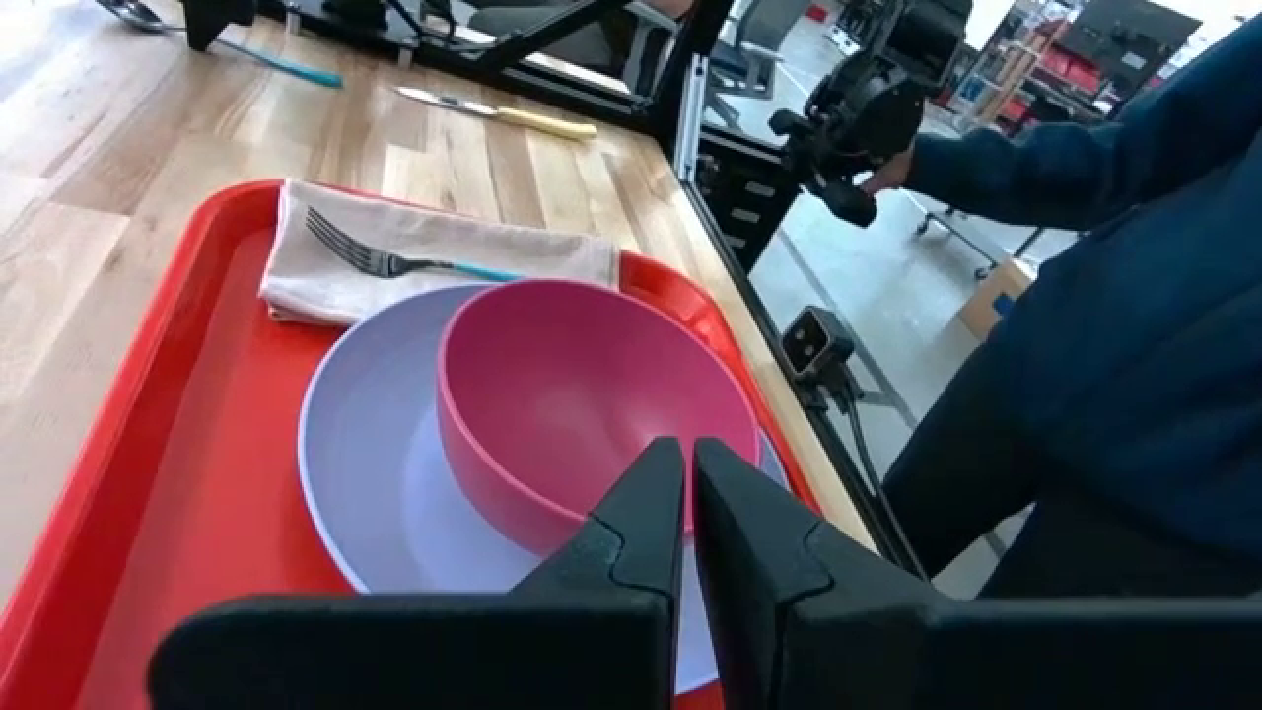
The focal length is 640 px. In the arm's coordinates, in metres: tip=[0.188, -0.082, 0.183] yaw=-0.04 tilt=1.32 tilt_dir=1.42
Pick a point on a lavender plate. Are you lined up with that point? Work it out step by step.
Lavender plate: pixel (409, 539)
Where the gripper would land, going straight down: below the image
Offset right in the image ≈ -0.046 m
Offset up in the image ≈ 0.105 m
Image right, in the arm's axes = (cos(yaw), sin(yaw)) = (cos(-0.04), sin(-0.04)) = (0.999, -0.040)
Image up, in the arm's axes = (-sin(yaw), cos(yaw)) = (0.040, 0.999)
Move = offset right × image right + offset up × image up = -0.046 × (0.999, -0.040) + 0.105 × (0.040, 0.999) = (-0.042, 0.107) m
New position = tip + move = (0.188, -0.082) + (-0.042, 0.107) = (0.146, 0.025) m
Length of the move = √((-0.042)² + 0.107²) = 0.115 m
Lined up (within 0.02 m)? 0.115 ≥ 0.02, so no
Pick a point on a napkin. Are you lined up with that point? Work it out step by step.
Napkin: pixel (318, 292)
Where the gripper would land, going straight down: below the image
Offset right in the image ≈ -0.142 m
Offset up in the image ≈ 0.246 m
Image right, in the arm's axes = (cos(yaw), sin(yaw)) = (cos(-0.04), sin(-0.04)) = (0.999, -0.040)
Image up, in the arm's axes = (-sin(yaw), cos(yaw)) = (0.040, 0.999)
Move = offset right × image right + offset up × image up = -0.142 × (0.999, -0.040) + 0.246 × (0.040, 0.999) = (-0.132, 0.251) m
New position = tip + move = (0.188, -0.082) + (-0.132, 0.251) = (0.056, 0.169) m
Length of the move = √((-0.132)² + 0.251²) = 0.284 m
Lined up (within 0.02 m)? 0.284 ≥ 0.02, so no
